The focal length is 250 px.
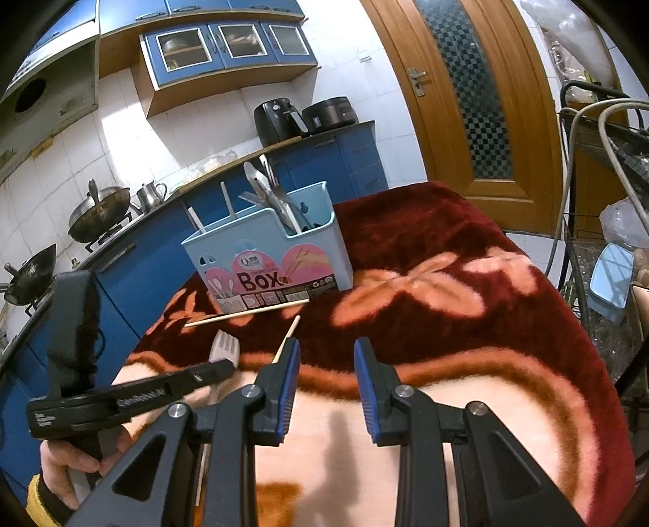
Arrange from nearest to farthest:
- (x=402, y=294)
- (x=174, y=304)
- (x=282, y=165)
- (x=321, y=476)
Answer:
(x=321, y=476) < (x=402, y=294) < (x=174, y=304) < (x=282, y=165)

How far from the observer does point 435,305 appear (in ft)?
0.65

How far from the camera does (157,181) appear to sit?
97.5 centimetres

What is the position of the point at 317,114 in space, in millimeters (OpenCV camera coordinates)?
(-46, -988, 1227)

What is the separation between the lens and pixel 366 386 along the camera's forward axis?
87mm

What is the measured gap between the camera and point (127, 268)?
588 millimetres

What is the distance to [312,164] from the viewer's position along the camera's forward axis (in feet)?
3.51

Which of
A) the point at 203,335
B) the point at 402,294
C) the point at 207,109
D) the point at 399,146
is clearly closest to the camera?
the point at 402,294

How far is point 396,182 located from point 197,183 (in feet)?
4.14

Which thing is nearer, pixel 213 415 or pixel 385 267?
pixel 213 415

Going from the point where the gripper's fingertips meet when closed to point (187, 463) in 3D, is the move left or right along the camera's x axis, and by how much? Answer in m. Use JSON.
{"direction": "left", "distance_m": 0.041}

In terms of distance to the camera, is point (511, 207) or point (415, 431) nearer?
point (415, 431)

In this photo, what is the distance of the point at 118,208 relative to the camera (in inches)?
25.59

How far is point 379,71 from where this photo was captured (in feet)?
3.45

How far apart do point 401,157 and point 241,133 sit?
1.00 meters

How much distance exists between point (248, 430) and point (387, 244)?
287 millimetres

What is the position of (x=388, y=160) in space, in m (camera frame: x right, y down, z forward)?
(0.413, -0.789, 1.444)

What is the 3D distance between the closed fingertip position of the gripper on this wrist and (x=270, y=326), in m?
0.14

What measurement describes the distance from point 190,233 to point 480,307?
0.82 meters

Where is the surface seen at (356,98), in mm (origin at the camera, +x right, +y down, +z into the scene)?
(201, -1169, 1266)

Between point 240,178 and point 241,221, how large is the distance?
710 millimetres

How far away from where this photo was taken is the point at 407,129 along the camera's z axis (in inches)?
48.53

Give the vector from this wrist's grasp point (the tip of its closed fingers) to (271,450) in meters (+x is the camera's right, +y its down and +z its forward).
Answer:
(-0.037, 0.079, 0.010)

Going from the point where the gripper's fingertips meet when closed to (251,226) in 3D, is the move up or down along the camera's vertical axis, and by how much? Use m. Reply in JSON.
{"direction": "up", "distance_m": 0.093}

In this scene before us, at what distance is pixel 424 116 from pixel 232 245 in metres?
1.41

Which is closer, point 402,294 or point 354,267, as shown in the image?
point 402,294

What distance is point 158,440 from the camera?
1.97 inches
